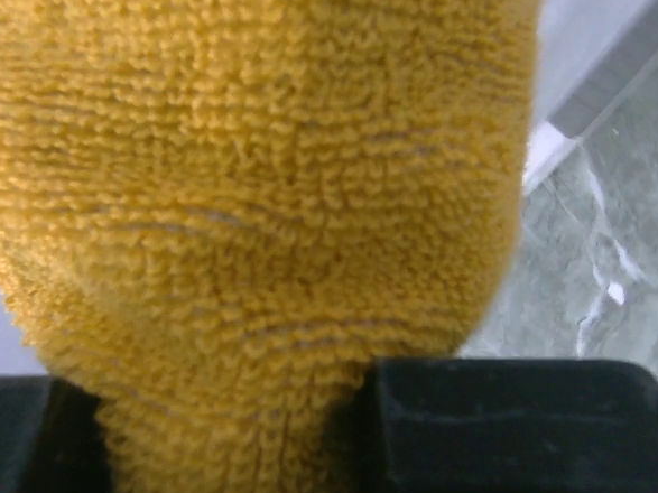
In camera coordinates, the point at 108,289 has a depth of 2.3 inches.
In camera coordinates, the point at 528,289 has a depth of 11.3 inches.
In camera coordinates, the point at 371,232 has a depth of 2.5 inches.
In camera coordinates, the point at 381,268 has a depth of 2.6 inches.
In camera coordinates, the point at 318,173 has a depth of 2.4 inches.
In camera coordinates, the point at 363,183 has a depth of 2.4 inches.
From where the picture was taken, the point at 15,236 is about 2.4 inches away.
